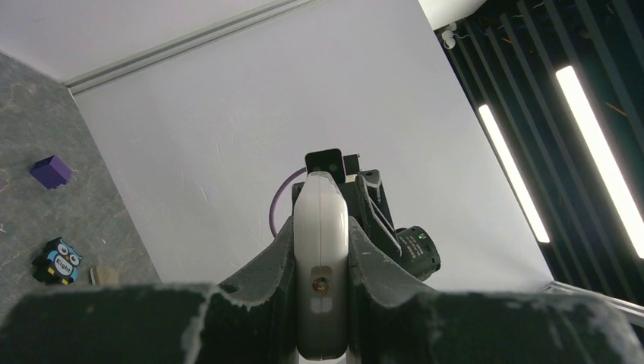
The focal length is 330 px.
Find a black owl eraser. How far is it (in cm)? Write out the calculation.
Position in the image: (57, 263)
Edges: (44, 281), (72, 248)
Size in pixels = sqrt((72 - 44)^2 + (281 - 248)^2) = 43 px
True size: about 6.1 cm
Depth = focal length * true size / size in pixels = 330 * 6.1 / 43 = 46.8 cm
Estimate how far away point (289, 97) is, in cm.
86.5
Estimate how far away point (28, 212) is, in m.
0.466
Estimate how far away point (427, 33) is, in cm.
92.8
